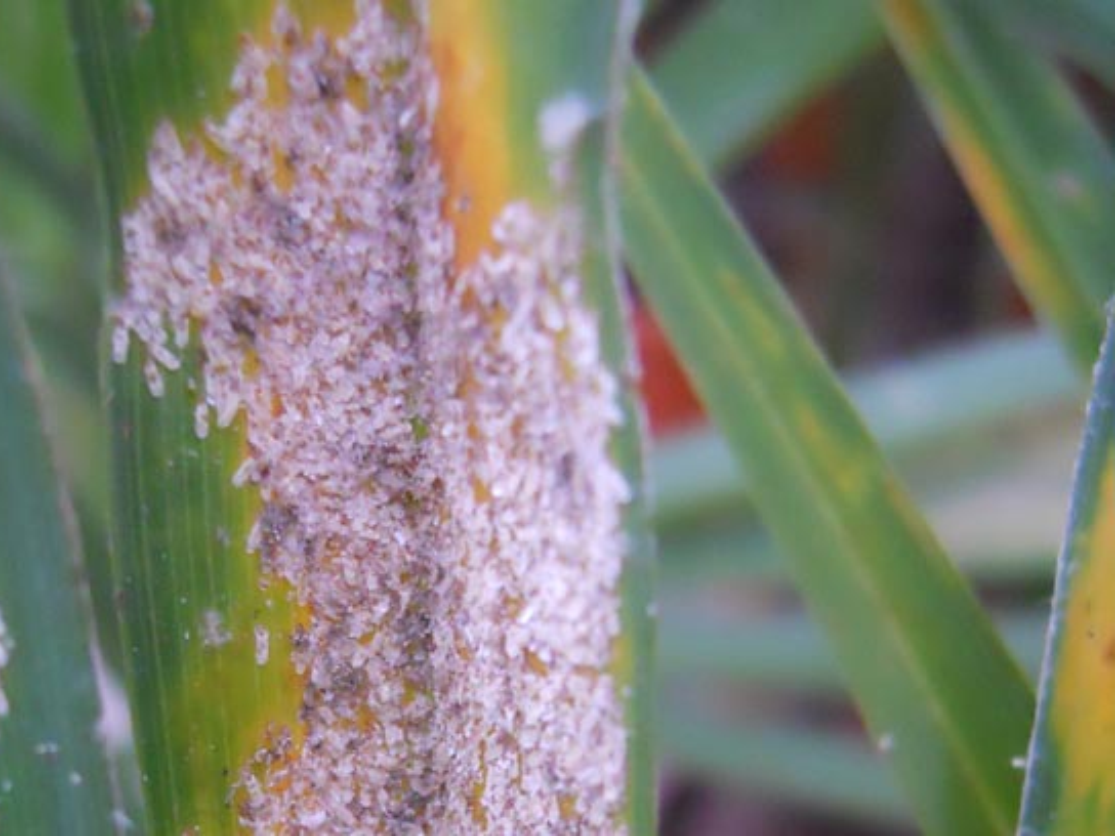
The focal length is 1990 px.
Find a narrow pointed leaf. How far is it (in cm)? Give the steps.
Position in the image: (827, 494)
Endpoints: (630, 89), (1005, 832)
Size in the image = √((1005 − 630)² + (832 − 89)²) = 832 px
Actual size ≈ 2.8 cm
Depth = focal length × actual size ÷ size in the image = 1990 × 2.8 ÷ 832 = 6.7 cm
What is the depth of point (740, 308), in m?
0.07
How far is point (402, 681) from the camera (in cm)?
5.9
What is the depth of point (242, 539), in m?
0.06
